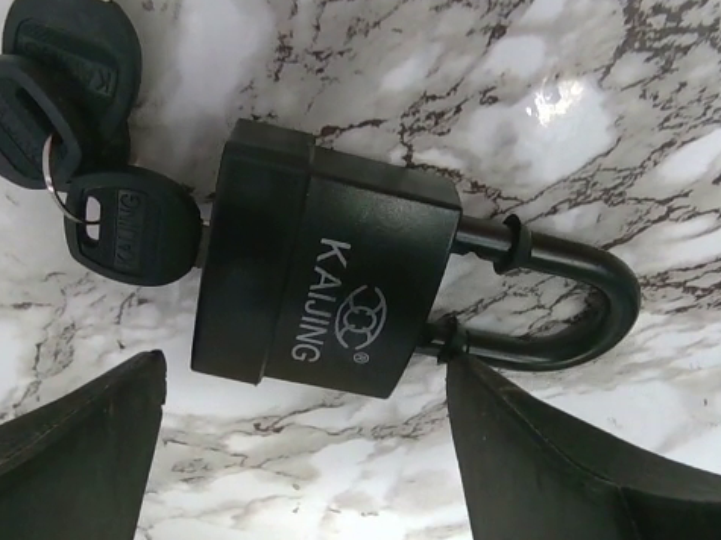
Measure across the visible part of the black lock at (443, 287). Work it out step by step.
True size ≈ 10.1 cm
Opposite edges: (208, 244), (633, 322)
Size in pixels = sqrt((633 - 208)^2 + (322 - 244)^2) = 432 px
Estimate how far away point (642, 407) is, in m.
0.167
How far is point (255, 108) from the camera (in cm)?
12.8
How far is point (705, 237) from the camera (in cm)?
13.5
